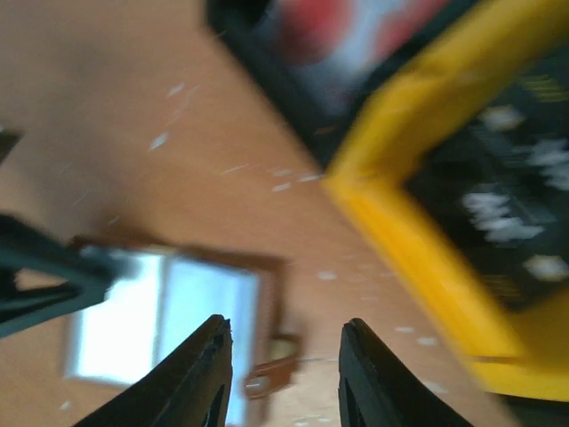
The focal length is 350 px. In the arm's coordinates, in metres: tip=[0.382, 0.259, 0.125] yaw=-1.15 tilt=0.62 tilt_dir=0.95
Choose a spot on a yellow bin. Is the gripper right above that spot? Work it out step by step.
Yellow bin: at (418, 268)
Where the gripper would land: (356, 275)
Offset right in the picture: about 0.034 m
Offset up in the picture: about 0.009 m
Picture right, in the arm's axes = (cos(yaw), sin(yaw)) = (cos(-1.15), sin(-1.15)) = (0.408, -0.913)
Picture up, in the arm's axes = (-sin(yaw), cos(yaw)) = (0.913, 0.408)
Move = offset right * picture right + offset up * picture up = 0.034 * (0.408, -0.913) + 0.009 * (0.913, 0.408) = (0.022, -0.027) m
New position = tip + move = (0.382, 0.259) + (0.022, -0.027) = (0.404, 0.232) m
Length of the move = sqrt(0.022^2 + (-0.027)^2) = 0.035 m
Lined up (within 0.02 m)? 0.035 >= 0.02, so no
